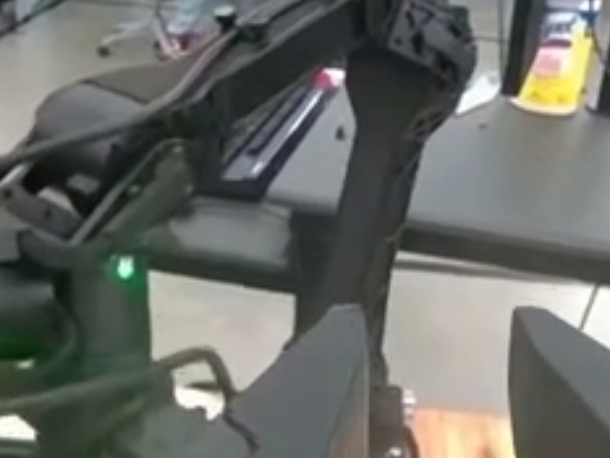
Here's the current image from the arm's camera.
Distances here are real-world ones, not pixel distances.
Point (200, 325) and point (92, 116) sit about 7 feet from each other.
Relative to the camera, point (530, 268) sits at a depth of 3 feet.
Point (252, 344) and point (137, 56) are 10 feet apart.
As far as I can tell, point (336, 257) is 2 feet from the camera.
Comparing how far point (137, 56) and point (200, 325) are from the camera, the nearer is point (200, 325).
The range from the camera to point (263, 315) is 8 feet.
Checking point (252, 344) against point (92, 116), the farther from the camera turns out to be point (252, 344).
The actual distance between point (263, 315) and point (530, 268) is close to 5 feet.
